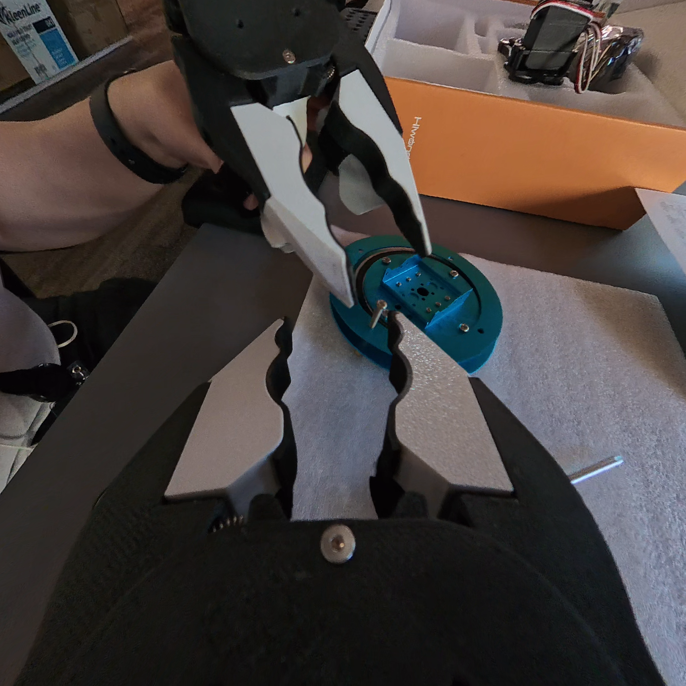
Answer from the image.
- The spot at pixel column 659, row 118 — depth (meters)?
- I'd say 0.247 m.
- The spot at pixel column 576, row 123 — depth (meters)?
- I'd say 0.216 m.
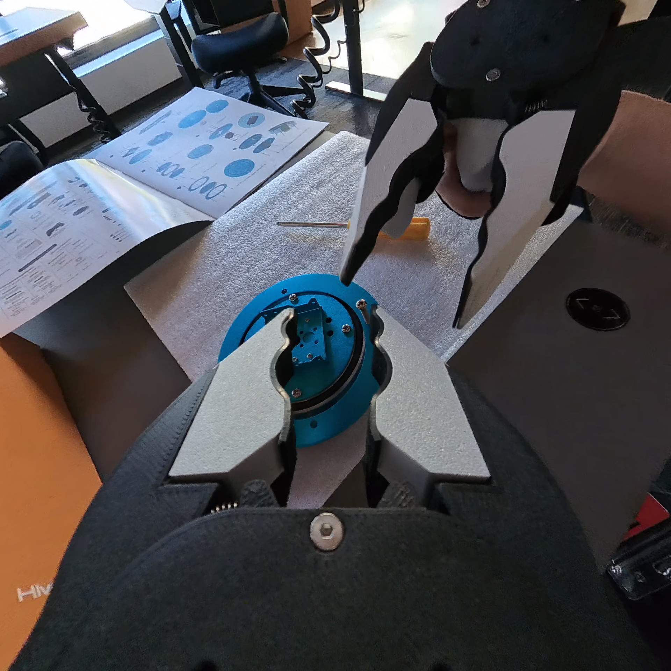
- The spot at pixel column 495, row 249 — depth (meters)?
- I'd say 0.125 m.
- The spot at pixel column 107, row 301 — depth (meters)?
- I'd say 0.273 m.
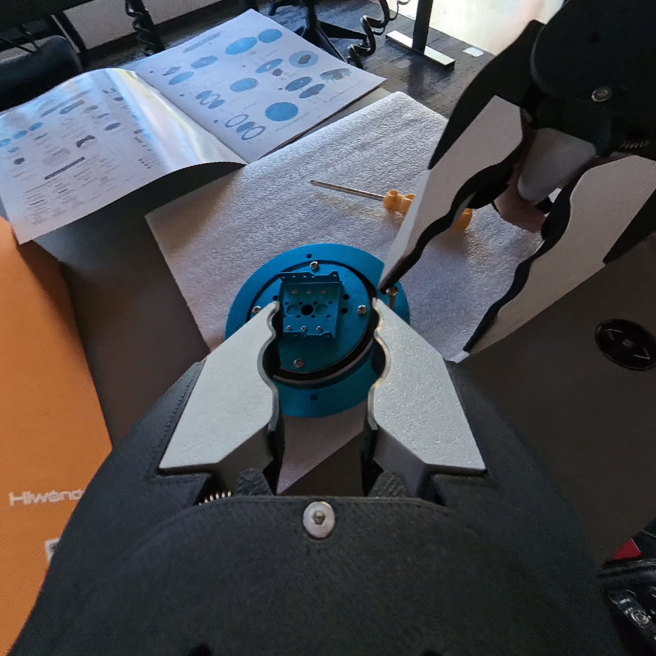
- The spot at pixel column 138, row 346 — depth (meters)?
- I'd say 0.207 m.
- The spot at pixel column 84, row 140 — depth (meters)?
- I'd say 0.280 m.
